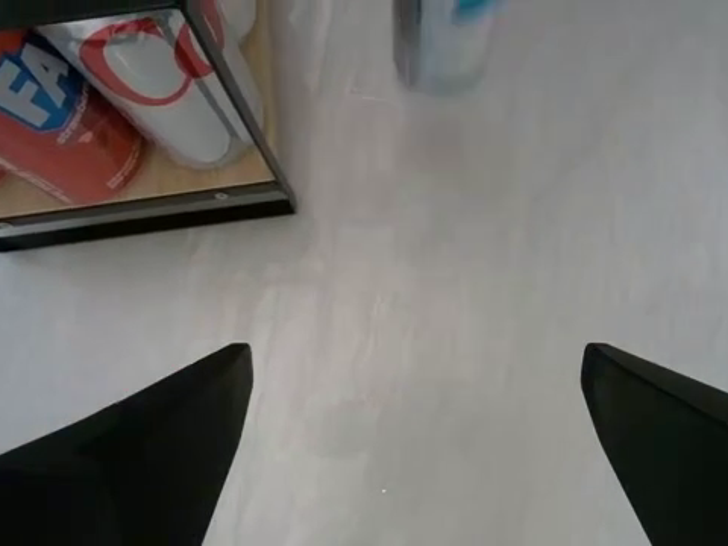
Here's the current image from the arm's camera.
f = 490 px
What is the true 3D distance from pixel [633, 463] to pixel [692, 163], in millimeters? 291 millimeters
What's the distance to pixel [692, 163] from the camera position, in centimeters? 30.7 centimeters
